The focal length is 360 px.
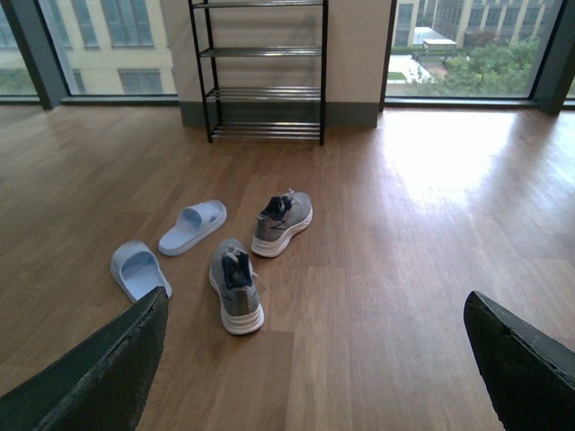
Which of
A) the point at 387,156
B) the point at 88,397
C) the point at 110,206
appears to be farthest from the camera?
the point at 387,156

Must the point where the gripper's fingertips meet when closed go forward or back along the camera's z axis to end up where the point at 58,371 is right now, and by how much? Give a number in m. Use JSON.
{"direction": "back", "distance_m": 0.033}

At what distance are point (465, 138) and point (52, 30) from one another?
226.1 centimetres

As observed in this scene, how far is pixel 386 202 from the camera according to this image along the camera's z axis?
1.107 metres

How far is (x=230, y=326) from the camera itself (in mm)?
696

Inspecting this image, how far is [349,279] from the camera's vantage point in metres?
0.819

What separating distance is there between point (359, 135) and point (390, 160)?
0.980 feet

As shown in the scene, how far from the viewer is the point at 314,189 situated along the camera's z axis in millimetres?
1191

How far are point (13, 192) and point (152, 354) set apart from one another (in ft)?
4.695

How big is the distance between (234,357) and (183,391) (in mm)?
103

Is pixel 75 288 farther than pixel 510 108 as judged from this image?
No

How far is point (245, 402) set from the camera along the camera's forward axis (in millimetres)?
592

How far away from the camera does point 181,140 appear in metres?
1.608

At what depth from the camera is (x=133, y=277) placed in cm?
82.7

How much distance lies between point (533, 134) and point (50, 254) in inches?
75.56

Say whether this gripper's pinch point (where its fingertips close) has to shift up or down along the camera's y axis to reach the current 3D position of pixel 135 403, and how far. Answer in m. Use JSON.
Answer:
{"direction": "down", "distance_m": 0.020}

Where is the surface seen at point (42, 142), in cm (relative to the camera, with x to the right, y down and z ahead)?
(-110.9, -35.1, 160.4)

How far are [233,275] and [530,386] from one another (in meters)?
0.611

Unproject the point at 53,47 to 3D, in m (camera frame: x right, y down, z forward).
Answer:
(-1.335, -0.985, 2.019)

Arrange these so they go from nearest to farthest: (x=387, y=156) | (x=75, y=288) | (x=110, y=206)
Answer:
1. (x=75, y=288)
2. (x=110, y=206)
3. (x=387, y=156)

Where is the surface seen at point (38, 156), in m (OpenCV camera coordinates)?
(-1.030, -0.261, 1.463)

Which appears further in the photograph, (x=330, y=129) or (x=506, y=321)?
(x=330, y=129)

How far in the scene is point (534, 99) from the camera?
190.3 cm

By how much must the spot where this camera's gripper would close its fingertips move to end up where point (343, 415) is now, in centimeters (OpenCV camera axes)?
(8.2, 29.2, 47.1)

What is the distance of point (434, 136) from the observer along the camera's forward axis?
1604 millimetres

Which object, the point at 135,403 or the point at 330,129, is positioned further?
the point at 330,129

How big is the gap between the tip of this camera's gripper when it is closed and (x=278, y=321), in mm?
656
